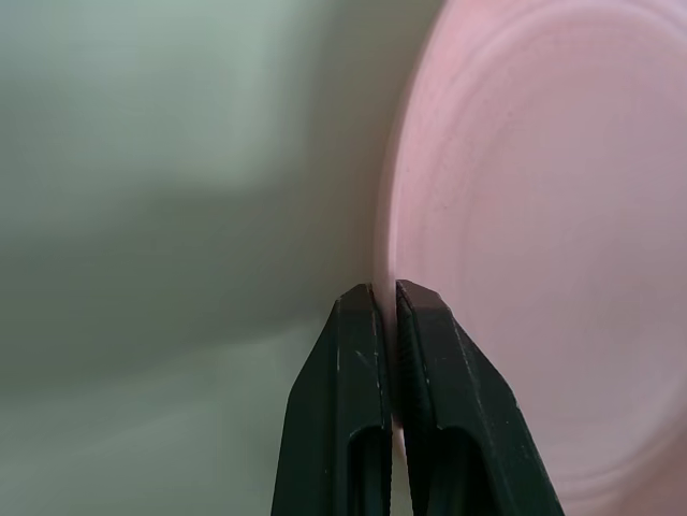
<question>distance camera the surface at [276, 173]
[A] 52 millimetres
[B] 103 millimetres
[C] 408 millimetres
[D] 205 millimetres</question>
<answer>B</answer>
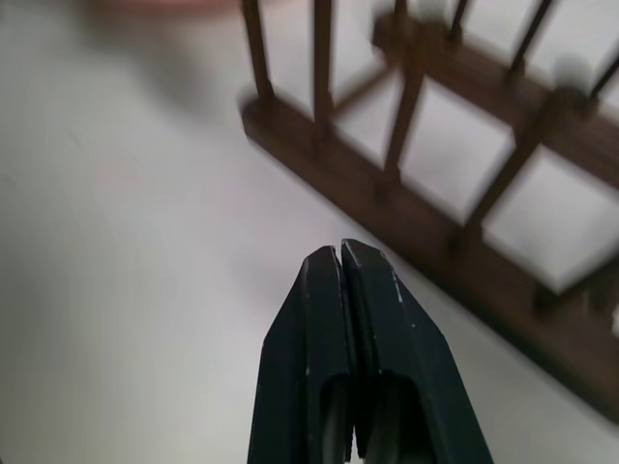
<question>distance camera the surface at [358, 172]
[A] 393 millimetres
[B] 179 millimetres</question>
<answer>B</answer>
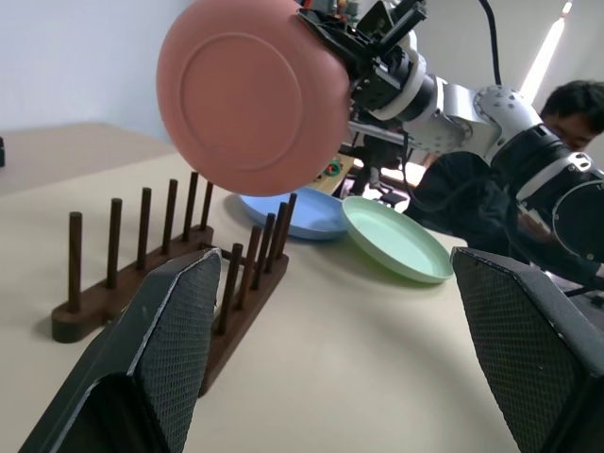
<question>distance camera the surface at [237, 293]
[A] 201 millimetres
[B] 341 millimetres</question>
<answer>B</answer>
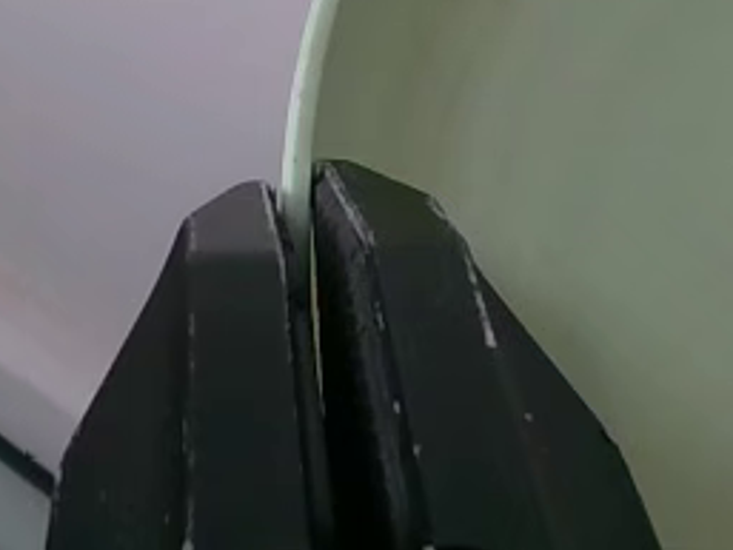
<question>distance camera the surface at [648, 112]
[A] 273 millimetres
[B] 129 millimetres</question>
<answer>B</answer>
